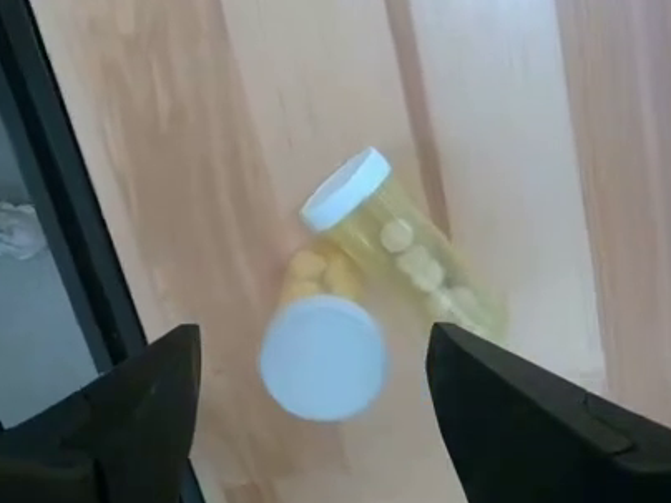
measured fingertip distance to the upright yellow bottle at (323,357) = 0.3 cm
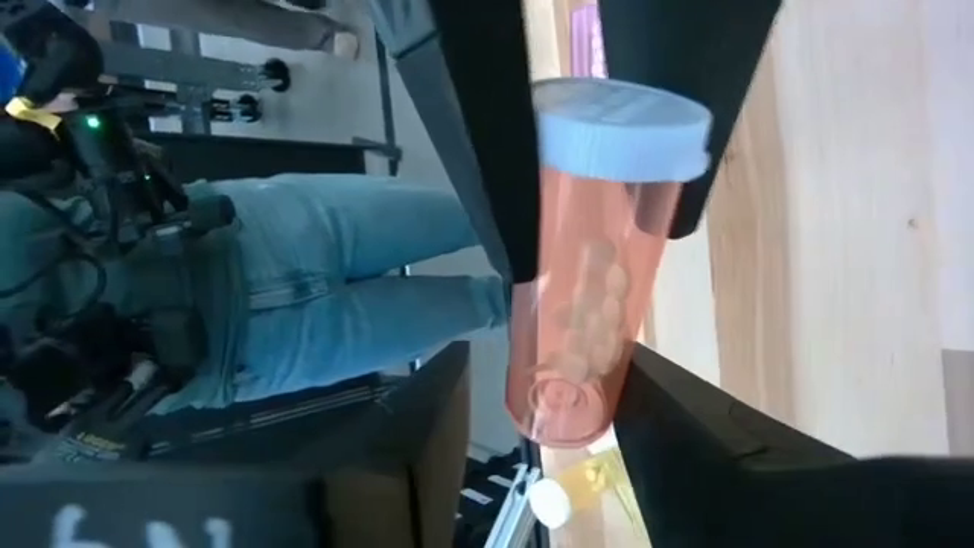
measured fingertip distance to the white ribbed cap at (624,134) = 6.1 cm
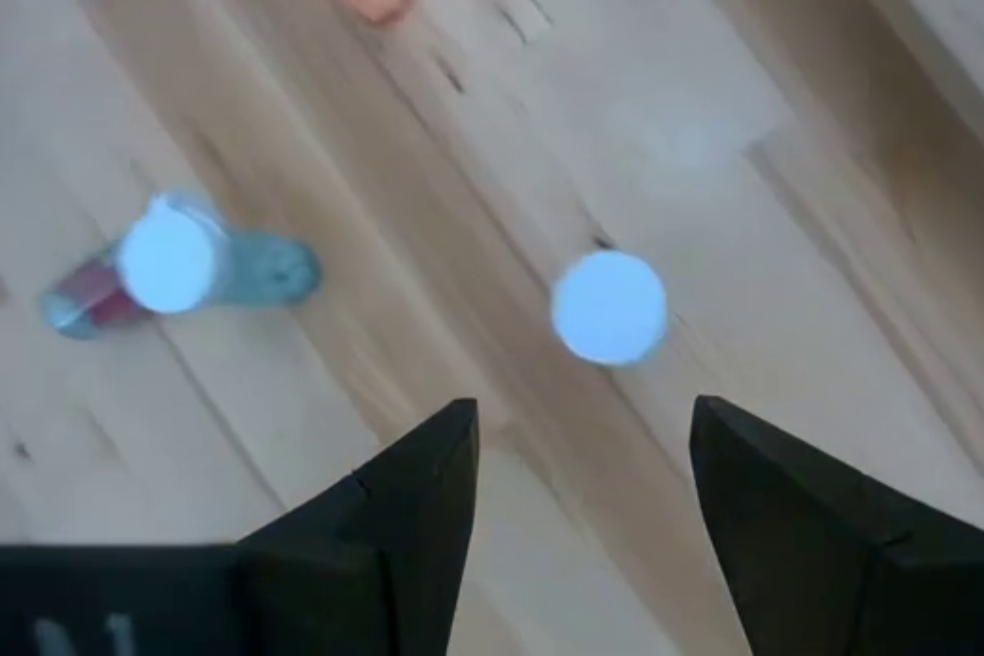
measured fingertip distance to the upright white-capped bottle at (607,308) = 3.6 cm
